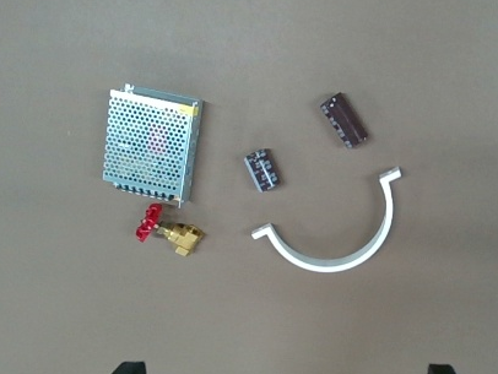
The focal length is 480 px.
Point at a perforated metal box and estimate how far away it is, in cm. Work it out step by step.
Pixel: (153, 124)
Edges: (106, 138), (195, 151)
Apparent span = sqrt((195 - 106)^2 + (151 - 138)^2) = 90 px
Real span ≈ 10.6 cm
Distance = focal length * real span / apparent span = 480 * 10.6 / 90 = 56.5 cm
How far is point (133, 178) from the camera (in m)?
0.576
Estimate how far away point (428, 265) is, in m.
0.617
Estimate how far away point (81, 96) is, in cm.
58.4
